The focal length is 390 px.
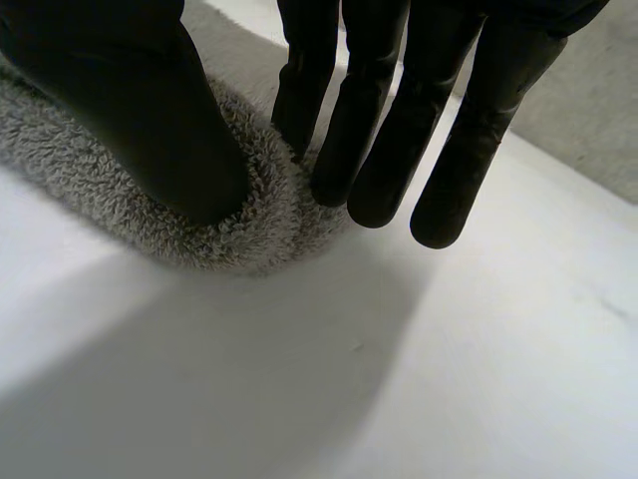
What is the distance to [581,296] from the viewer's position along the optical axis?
0.764ft

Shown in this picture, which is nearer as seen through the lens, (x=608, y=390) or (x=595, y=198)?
(x=608, y=390)

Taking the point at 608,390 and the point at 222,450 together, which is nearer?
the point at 222,450

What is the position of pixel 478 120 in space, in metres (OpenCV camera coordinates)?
(0.047, -0.033, 0.112)

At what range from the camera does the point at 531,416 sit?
141 millimetres

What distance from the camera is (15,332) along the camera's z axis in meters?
0.09

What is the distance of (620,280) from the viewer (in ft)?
0.92

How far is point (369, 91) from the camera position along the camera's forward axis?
13.0 cm

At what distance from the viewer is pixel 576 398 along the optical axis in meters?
0.16

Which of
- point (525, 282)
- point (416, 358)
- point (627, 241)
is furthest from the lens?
point (627, 241)

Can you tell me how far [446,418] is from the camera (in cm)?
12.5

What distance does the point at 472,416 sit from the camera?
0.424 ft

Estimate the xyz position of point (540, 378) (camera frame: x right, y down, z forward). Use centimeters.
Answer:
(9.2, 5.8, 15.9)

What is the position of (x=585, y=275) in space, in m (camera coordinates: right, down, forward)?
(0.180, 0.026, 0.259)

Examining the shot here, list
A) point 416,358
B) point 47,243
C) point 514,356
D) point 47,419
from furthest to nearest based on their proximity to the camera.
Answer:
point 514,356
point 416,358
point 47,243
point 47,419

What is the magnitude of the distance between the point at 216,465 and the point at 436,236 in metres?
0.08

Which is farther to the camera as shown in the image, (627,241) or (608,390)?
(627,241)

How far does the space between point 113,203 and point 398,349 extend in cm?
10.8

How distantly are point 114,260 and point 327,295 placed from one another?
7.2 cm

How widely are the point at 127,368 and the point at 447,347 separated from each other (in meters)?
0.11

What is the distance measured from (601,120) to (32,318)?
64.1 cm

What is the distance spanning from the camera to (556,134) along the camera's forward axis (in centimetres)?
54.8
